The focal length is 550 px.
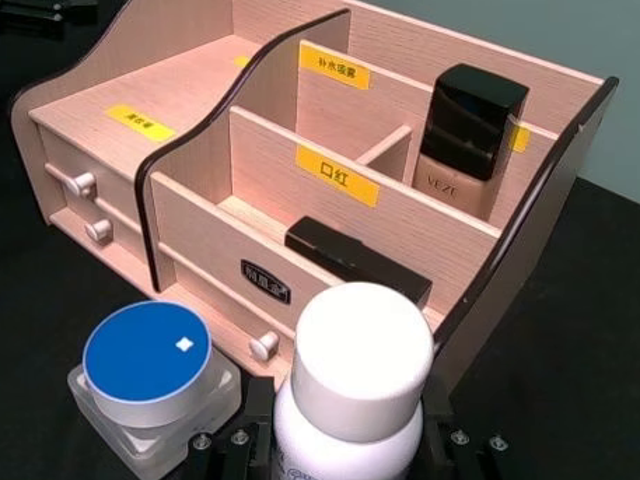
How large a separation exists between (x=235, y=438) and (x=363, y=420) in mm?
35

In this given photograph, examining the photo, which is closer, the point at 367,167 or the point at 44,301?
the point at 367,167

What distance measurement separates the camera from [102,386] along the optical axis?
0.221 metres

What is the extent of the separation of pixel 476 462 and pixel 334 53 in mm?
239

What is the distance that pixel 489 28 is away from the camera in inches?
18.12

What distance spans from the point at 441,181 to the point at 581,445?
0.489ft

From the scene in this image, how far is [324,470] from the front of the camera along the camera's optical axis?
0.138 m

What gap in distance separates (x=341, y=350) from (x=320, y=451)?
0.028 meters

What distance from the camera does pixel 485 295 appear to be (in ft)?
0.742

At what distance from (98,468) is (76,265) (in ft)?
0.447

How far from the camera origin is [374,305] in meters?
0.140

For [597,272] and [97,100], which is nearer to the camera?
[97,100]

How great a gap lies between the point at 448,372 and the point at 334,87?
0.174 meters

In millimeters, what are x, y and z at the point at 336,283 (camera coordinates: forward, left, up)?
(224, -7, -17)

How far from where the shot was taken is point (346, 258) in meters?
0.273

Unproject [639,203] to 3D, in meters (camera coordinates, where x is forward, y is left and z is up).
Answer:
(0.428, -0.250, 0.029)

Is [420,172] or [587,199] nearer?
[420,172]

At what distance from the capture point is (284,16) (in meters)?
0.383

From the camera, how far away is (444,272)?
0.258 meters

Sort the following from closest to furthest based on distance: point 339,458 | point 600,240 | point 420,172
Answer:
point 339,458
point 420,172
point 600,240

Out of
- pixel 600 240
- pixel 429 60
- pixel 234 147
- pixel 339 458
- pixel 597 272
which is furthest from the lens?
pixel 600 240

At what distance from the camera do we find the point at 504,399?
0.958 feet

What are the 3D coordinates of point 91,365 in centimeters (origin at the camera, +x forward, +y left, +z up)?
(22.9, 9.4, -5.2)
